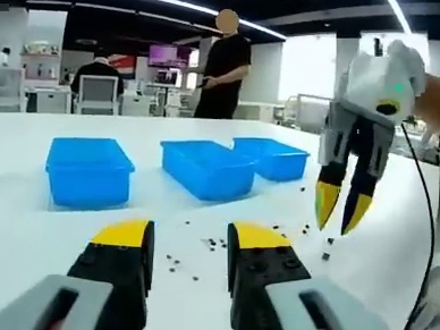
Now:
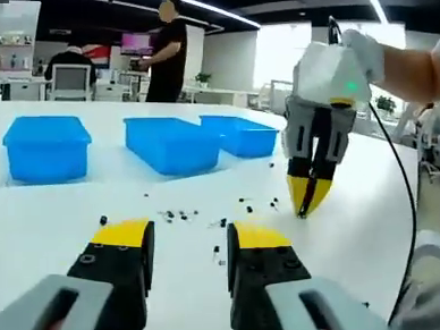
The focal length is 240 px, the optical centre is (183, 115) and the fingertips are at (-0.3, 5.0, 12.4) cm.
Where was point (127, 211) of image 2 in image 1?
[171, 238]
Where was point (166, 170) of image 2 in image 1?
[203, 195]
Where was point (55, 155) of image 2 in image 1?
[96, 181]
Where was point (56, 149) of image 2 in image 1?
[97, 175]
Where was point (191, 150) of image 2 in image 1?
[226, 175]
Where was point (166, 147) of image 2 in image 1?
[203, 172]
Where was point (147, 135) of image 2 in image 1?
[185, 159]
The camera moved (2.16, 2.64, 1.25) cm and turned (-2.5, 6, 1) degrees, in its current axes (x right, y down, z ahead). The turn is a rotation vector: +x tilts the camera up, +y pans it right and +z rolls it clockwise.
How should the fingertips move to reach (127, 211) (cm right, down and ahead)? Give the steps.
Match in image 1: (171, 238)
Lens distortion: too large to triangulate
Depth by eye ≈ 23.2 cm
Right of the camera ≈ -5.8 cm
Down from the camera ≈ 10.1 cm
Offset = (right, down, depth) − fingertips = (-5.8, 10.1, 23.2) − (-0.3, 5.0, 12.4) = (-5.5, 5.1, 10.8) cm
If I closed now, would that point be between the fingertips? no
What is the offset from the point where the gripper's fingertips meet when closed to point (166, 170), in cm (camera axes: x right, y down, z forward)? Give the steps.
Match in image 1: (203, 195)
Lens distortion: too large to triangulate
Depth by eye ≈ 34.0 cm
Right of the camera ≈ -2.5 cm
Down from the camera ≈ 8.0 cm
Offset = (right, down, depth) − fingertips = (-2.5, 8.0, 34.0) − (-0.3, 5.0, 12.4) = (-2.2, 3.0, 21.6) cm
If I closed now, would that point be between the fingertips? no
